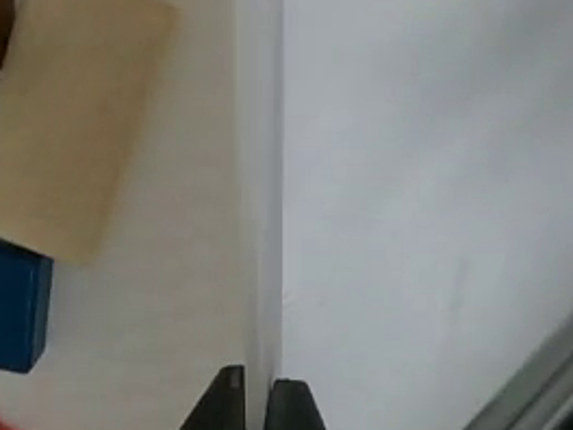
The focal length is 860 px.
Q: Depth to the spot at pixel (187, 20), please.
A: ~185 millimeters
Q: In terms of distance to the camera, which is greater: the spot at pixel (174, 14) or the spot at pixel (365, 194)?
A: the spot at pixel (365, 194)
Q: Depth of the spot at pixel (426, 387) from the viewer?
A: ~436 millimeters
